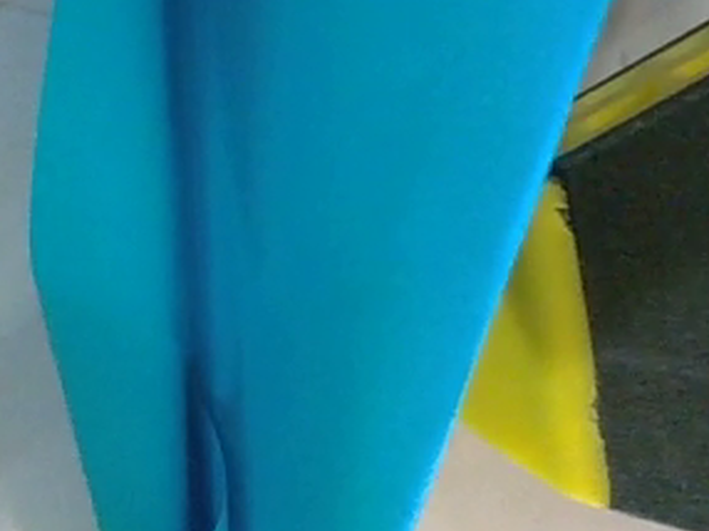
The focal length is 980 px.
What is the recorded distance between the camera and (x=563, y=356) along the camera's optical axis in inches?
3.94

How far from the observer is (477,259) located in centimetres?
8.2

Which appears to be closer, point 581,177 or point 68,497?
point 581,177

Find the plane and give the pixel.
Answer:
(355, 95)

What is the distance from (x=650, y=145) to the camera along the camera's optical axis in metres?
0.092

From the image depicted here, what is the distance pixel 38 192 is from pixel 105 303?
1.4cm

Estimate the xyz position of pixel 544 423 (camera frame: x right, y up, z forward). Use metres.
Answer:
(0.020, -0.016, 0.103)

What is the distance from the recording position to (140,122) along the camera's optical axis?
9.9cm

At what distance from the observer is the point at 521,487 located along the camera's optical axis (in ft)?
0.524

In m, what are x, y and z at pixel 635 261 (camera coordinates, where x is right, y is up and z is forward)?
(0.027, 0.000, 0.095)

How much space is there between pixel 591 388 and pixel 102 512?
59 millimetres

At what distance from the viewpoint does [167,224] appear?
0.101 m

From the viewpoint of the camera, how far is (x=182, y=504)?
113 millimetres

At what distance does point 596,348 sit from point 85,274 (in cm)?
5.4

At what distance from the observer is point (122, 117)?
0.325 feet

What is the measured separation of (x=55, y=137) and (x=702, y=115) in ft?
0.215
